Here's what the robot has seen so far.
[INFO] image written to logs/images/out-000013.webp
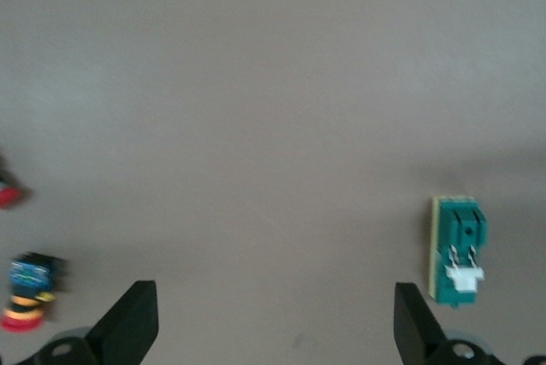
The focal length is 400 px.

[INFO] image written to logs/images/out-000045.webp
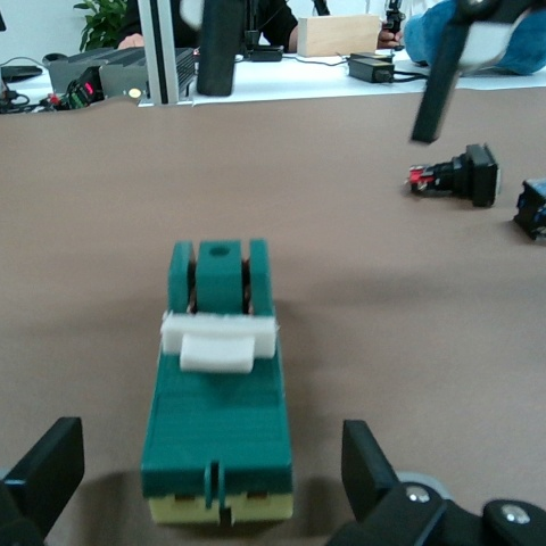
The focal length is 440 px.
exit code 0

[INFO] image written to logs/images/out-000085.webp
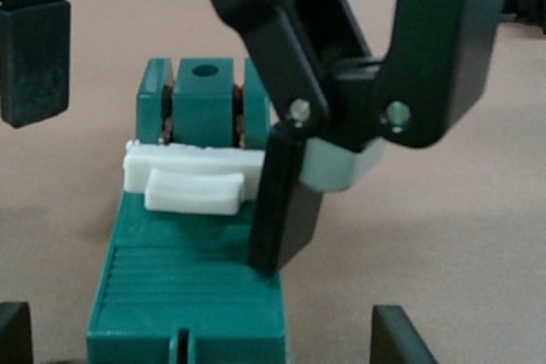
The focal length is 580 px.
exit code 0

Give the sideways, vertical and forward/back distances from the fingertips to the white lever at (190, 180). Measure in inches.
Left: 0.1 inches, up: 1.9 inches, back: 0.7 inches

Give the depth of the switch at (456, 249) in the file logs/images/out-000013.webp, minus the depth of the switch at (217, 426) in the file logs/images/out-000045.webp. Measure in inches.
12.4 inches

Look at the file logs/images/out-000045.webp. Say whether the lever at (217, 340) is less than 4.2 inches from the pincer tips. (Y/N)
Y

